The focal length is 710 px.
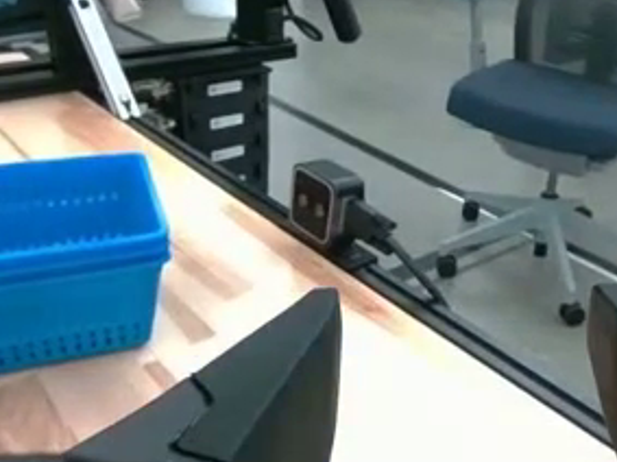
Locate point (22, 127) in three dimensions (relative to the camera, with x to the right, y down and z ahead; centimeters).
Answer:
(-25.6, -9.5, 67.3)

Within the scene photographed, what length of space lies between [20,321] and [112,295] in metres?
0.042

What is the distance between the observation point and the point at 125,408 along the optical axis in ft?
1.149

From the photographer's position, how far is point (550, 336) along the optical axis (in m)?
1.615

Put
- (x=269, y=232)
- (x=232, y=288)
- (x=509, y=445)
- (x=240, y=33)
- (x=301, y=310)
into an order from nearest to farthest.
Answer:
(x=301, y=310), (x=509, y=445), (x=232, y=288), (x=269, y=232), (x=240, y=33)

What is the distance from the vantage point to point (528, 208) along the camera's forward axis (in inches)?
77.07

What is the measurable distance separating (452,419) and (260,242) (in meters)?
0.202

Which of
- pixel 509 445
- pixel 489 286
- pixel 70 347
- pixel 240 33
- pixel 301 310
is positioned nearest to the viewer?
pixel 301 310

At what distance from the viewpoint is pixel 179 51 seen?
85.2 cm

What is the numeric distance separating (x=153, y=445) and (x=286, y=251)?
41.9 cm

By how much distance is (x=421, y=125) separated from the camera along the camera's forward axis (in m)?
2.750

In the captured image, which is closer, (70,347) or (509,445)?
(509,445)

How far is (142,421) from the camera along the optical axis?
69 millimetres

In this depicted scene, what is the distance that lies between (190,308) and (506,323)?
1.366 metres

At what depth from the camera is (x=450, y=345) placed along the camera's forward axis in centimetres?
39.2

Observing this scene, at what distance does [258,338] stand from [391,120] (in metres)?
2.762

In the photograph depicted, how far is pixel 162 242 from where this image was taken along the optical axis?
36.1 centimetres

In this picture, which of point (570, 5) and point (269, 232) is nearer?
point (269, 232)

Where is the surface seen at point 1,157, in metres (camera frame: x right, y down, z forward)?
(-0.250, -0.061, 0.611)

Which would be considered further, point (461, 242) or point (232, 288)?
point (461, 242)

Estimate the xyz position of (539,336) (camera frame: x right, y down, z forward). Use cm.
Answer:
(54.3, 24.9, 161.7)

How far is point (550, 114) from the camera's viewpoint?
159.9cm

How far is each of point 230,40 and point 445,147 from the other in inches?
68.55
